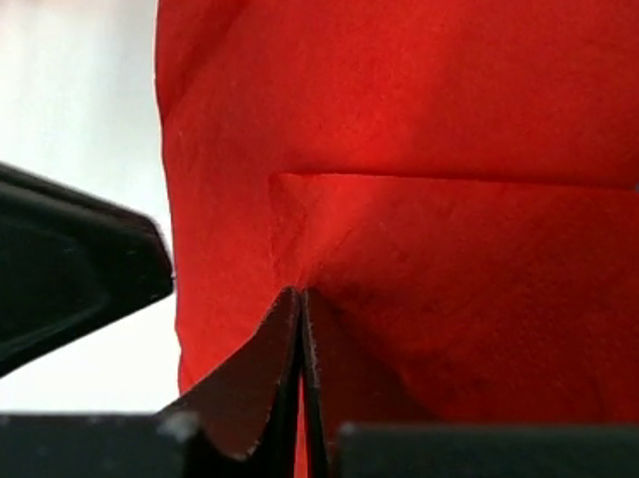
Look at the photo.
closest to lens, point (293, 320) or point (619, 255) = Point (619, 255).
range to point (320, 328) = 4.6 inches.
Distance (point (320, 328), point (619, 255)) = 2.0 inches.
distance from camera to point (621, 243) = 3.9 inches.
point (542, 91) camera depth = 4.3 inches.
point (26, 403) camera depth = 11.3 inches.
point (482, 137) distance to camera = 4.6 inches.
